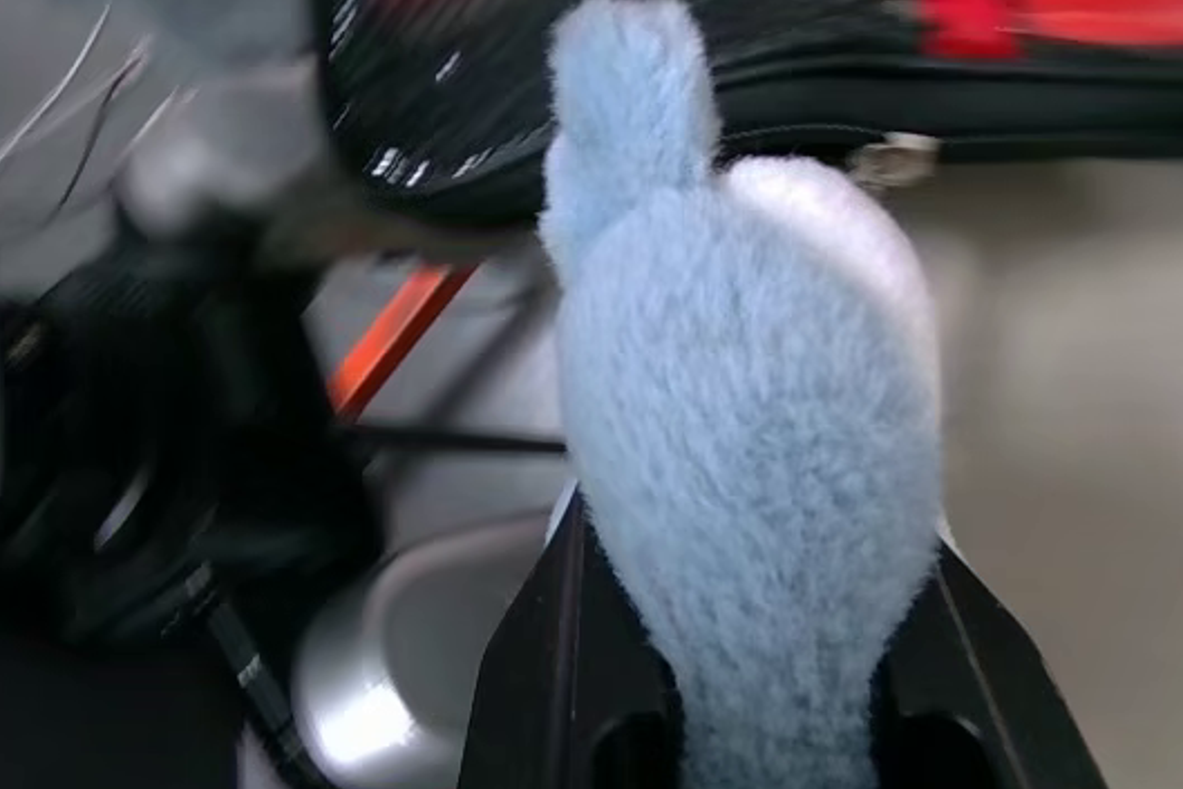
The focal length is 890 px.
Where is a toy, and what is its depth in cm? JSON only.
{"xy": [736, 432], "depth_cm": 6.2}
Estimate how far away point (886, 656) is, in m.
0.063
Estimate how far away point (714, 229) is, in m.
0.067
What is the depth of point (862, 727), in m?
0.063
